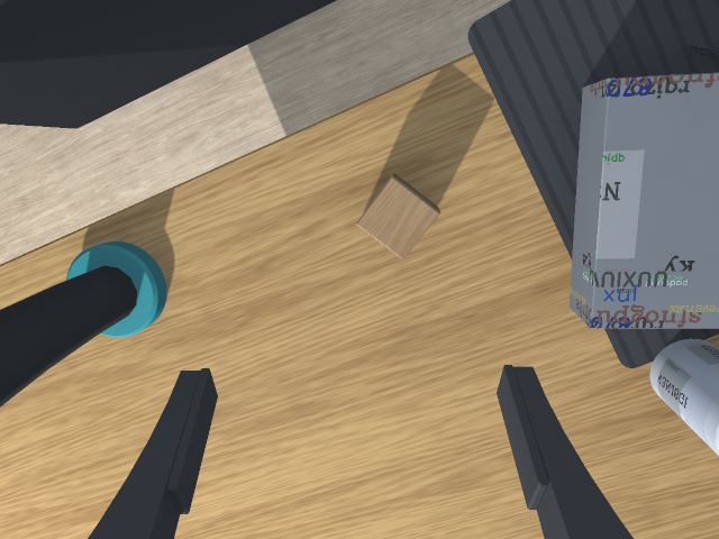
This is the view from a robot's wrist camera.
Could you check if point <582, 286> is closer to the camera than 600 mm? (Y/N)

Y

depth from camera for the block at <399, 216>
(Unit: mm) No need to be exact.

393 mm

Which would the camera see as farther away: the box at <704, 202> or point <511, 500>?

Point <511, 500>

